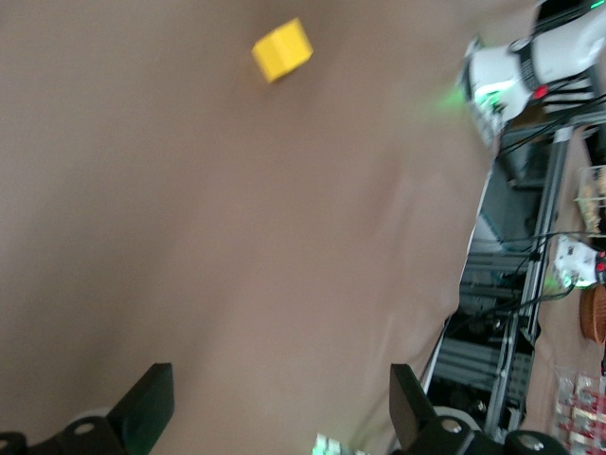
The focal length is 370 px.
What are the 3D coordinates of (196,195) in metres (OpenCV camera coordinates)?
(-0.134, -0.044, 0.450)

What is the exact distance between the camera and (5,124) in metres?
0.332

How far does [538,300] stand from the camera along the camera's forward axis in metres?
0.880

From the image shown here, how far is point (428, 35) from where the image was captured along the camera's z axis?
814 millimetres

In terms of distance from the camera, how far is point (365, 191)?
0.656m

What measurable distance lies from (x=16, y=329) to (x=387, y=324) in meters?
0.556

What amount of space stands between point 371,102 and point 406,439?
639mm

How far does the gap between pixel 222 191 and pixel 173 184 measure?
0.063 metres

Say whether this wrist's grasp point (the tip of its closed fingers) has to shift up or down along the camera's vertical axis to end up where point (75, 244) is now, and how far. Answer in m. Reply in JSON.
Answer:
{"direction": "up", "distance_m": 0.050}

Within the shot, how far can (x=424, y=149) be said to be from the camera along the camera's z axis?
0.790 metres

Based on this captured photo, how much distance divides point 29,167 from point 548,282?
1111 millimetres

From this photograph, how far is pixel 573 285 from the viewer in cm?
101.7

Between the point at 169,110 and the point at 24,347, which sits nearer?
the point at 24,347

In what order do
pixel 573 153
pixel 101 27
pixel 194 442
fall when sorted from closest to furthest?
pixel 101 27
pixel 194 442
pixel 573 153

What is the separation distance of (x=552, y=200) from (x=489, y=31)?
1.657 feet

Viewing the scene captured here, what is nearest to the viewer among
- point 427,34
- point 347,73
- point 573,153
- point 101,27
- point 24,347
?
point 24,347

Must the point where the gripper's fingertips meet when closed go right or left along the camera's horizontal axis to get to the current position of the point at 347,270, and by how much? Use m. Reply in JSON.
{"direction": "right", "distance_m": 0.080}

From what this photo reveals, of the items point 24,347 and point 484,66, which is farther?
point 484,66

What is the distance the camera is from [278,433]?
1.706 feet

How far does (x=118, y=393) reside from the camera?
38.6 cm

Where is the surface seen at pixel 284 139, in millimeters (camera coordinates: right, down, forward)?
(-32, -135, 541)

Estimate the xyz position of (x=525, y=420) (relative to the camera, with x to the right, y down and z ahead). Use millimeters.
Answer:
(492, 424, 817)

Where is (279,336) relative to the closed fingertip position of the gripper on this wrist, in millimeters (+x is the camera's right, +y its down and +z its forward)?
(-27, 87, 361)

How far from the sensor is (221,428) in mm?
462

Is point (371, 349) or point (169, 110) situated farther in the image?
point (371, 349)

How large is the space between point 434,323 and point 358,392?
0.262m

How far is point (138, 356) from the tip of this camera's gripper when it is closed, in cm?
30.2
